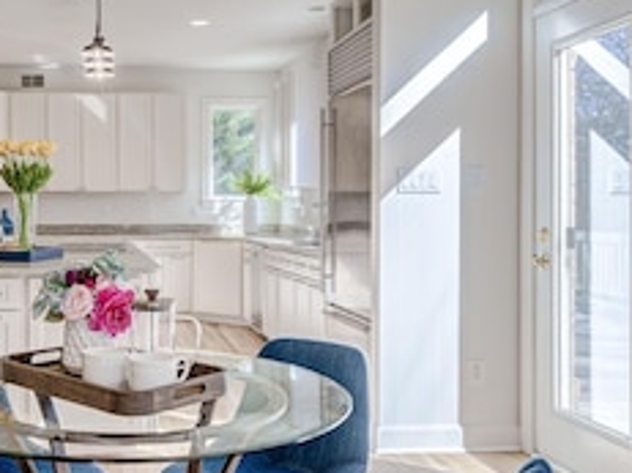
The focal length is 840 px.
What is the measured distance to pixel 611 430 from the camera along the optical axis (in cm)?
380

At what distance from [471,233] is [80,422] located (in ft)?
9.72

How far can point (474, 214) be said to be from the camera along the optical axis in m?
4.40

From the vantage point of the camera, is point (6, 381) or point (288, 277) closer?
point (6, 381)

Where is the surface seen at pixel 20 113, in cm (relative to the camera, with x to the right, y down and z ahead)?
(-298, -126, 805)

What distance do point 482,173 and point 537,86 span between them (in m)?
0.47

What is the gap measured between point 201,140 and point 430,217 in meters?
5.09

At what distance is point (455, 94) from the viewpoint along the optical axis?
14.3ft

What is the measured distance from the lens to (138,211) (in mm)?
8883

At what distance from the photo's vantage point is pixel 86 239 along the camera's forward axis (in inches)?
330

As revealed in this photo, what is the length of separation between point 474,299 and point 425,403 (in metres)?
0.56

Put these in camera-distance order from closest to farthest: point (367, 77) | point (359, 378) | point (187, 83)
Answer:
point (359, 378)
point (367, 77)
point (187, 83)

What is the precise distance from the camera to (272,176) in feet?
29.6

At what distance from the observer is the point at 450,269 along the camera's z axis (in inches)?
172

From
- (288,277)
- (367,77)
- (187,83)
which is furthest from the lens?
(187,83)

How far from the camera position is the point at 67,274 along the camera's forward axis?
199 cm

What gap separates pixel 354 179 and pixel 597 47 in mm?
1375

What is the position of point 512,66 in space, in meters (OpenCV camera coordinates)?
(0.91, -0.83, 4.42)

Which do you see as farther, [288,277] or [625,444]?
[288,277]

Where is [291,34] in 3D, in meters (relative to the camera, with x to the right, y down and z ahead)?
(-0.25, -1.76, 7.44)

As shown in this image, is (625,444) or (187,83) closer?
(625,444)

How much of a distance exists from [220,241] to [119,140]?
149cm

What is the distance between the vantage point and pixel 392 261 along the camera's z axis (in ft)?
14.0
